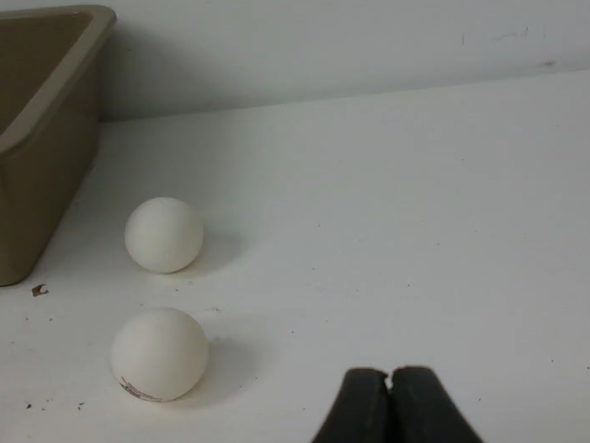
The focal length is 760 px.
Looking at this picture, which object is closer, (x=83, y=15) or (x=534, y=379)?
(x=534, y=379)

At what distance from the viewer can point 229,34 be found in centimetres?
56.1

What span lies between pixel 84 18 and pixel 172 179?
0.405 ft

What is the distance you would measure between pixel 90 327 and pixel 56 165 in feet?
0.38

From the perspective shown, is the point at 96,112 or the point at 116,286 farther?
the point at 96,112

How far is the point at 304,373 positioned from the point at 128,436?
0.257 feet

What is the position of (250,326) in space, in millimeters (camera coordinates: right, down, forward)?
(-22, 51, 376)

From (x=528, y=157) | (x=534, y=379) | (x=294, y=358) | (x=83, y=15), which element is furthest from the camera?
(x=83, y=15)

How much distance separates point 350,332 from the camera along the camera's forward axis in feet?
1.19

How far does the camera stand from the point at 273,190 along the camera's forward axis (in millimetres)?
477

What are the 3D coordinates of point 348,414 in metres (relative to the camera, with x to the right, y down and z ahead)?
(0.007, 0.025, 0.098)

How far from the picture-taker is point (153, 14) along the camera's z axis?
1.816 feet

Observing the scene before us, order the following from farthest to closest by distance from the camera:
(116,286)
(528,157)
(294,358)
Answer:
(528,157) > (116,286) > (294,358)

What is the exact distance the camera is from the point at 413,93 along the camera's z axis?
1.871ft

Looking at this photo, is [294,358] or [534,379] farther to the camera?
[294,358]

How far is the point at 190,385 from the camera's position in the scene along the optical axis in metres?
0.33

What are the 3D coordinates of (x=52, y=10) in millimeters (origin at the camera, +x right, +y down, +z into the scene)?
(-161, -141, 532)

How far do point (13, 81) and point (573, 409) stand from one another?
0.43 metres

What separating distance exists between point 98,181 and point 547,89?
32.2 centimetres

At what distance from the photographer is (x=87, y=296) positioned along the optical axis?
413 mm

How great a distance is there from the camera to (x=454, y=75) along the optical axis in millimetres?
578

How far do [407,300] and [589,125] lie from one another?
0.21 meters

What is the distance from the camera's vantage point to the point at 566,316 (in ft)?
1.15
